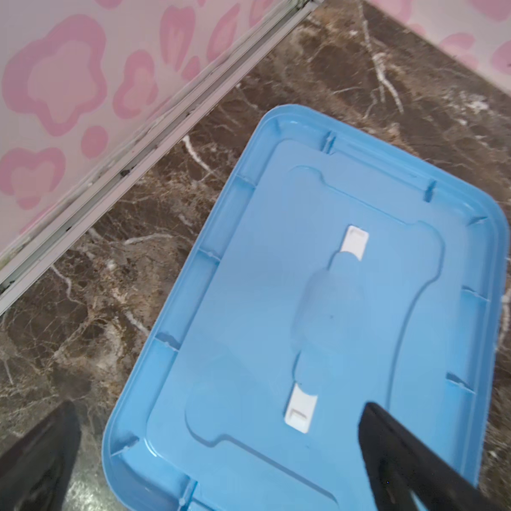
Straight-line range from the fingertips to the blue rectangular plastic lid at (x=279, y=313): 0.15 meters.
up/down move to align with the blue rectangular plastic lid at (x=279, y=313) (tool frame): Down: 0.06 meters.
